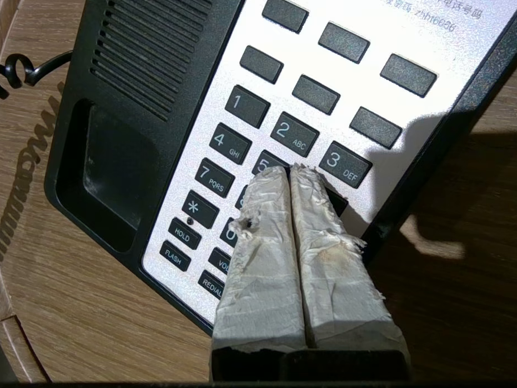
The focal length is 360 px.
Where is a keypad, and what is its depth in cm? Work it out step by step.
Pixel: (292, 133)
Endpoints: (276, 123), (312, 145)
Size in the image = sqrt((312 - 276)^2 + (145 - 123)^2) = 42 px
Physical size: about 1.4 cm
Distance from the camera = focal length * physical size / size in the image = 360 * 1.4 / 42 = 12.0 cm
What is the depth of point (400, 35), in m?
0.102
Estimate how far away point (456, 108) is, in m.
0.100
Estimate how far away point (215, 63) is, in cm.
12.6
